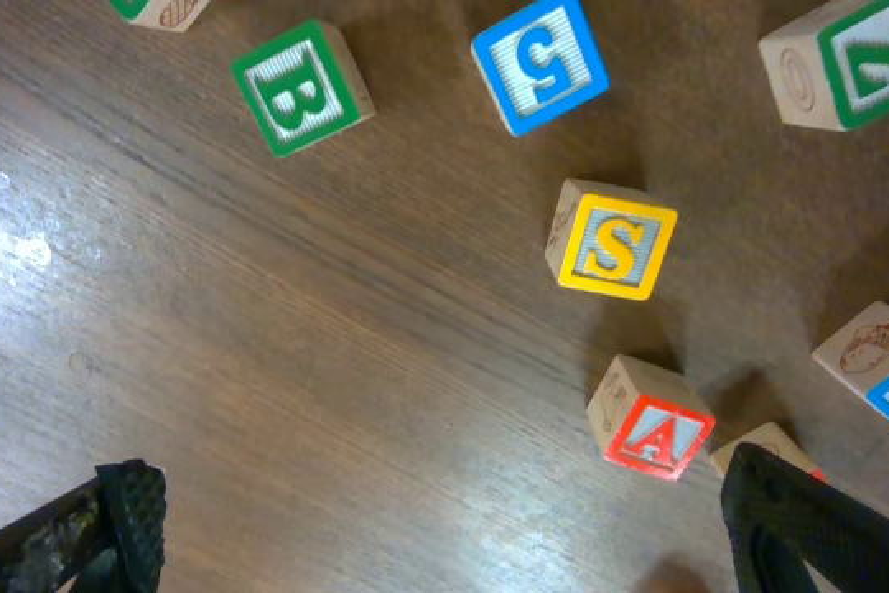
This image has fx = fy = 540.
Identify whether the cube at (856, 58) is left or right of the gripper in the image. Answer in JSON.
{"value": "right"}

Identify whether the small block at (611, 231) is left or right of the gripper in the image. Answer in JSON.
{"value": "right"}

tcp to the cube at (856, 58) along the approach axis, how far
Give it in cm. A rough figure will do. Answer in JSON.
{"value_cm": 9}

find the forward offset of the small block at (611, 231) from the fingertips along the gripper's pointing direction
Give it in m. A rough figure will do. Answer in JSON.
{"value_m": 0.09}

